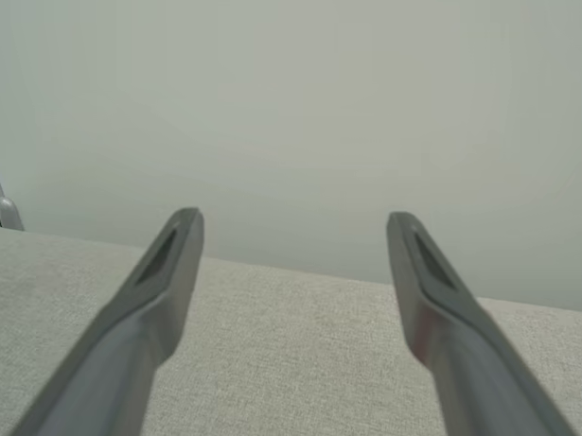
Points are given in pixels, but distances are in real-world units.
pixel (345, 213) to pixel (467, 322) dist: 23 inches
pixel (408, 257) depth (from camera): 4 inches
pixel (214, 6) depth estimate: 22 inches
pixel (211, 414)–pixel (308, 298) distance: 6 inches
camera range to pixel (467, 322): 3 inches
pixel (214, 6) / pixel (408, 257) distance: 21 inches
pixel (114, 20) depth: 24 inches
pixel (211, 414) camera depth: 13 inches
